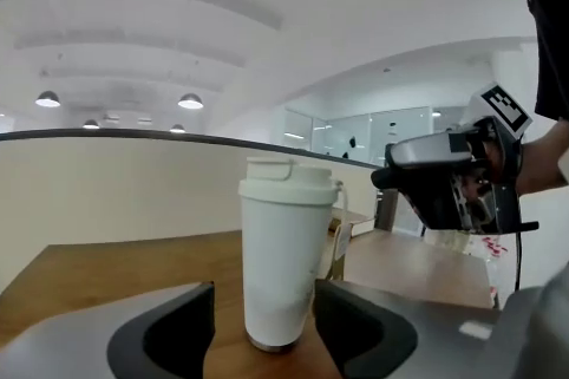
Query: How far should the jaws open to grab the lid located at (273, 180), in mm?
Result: 30 mm
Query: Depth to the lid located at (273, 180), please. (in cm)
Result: 12.6 cm or so.
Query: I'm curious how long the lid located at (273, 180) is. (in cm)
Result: Somewhere around 6.9 cm.
